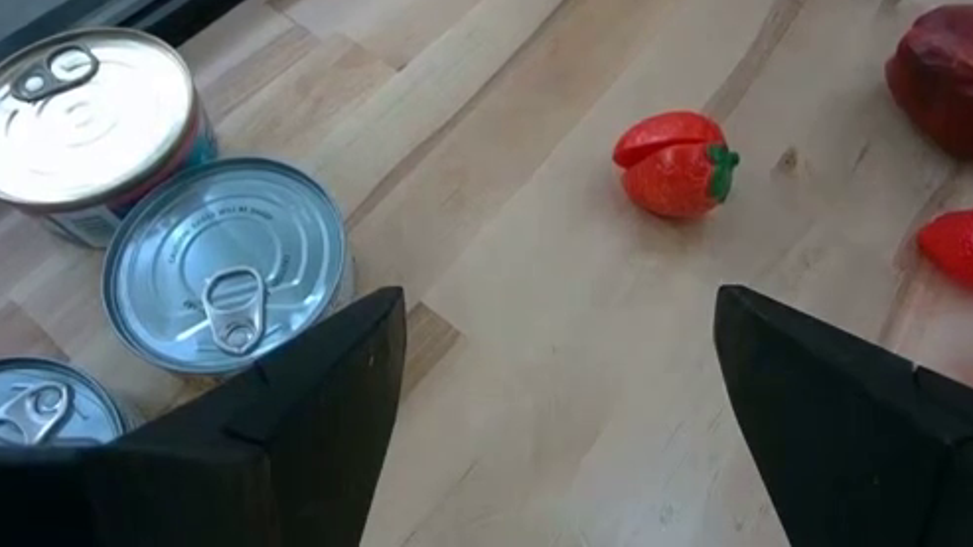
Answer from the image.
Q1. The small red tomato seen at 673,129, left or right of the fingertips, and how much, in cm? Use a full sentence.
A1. With respect to the gripper tips, the lateral displacement of the small red tomato seen at 673,129 is 5.9 cm right.

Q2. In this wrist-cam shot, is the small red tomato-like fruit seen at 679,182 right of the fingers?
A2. yes

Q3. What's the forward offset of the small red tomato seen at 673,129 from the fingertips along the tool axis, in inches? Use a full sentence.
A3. The gripper's remaining advance to be level with the small red tomato seen at 673,129 is 6.4 in.

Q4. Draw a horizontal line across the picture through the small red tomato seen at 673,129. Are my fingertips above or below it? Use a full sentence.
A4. In the picture, the fingertips are below the small red tomato seen at 673,129.

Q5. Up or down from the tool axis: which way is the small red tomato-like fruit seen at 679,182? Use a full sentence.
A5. For pointing at the small red tomato-like fruit seen at 679,182, the required vertical shift in the gripper's own frame is down.

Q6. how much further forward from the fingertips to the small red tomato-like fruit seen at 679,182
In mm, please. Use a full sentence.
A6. Along the tool axis, the small red tomato-like fruit seen at 679,182 sits beyond the tool tip by 150 mm.

